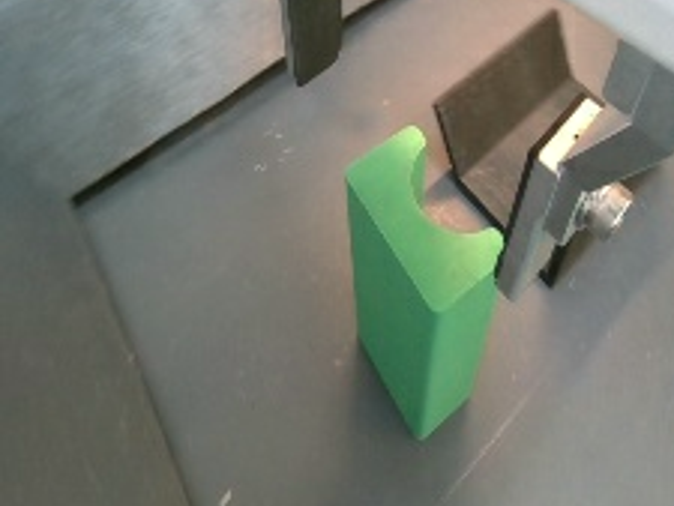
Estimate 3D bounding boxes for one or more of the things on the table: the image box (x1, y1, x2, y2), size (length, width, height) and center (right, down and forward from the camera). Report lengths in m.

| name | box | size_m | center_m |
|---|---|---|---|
| green plastic block | [347, 126, 503, 440] | [0.061, 0.036, 0.101] | [0.035, 0.018, 0.212] |

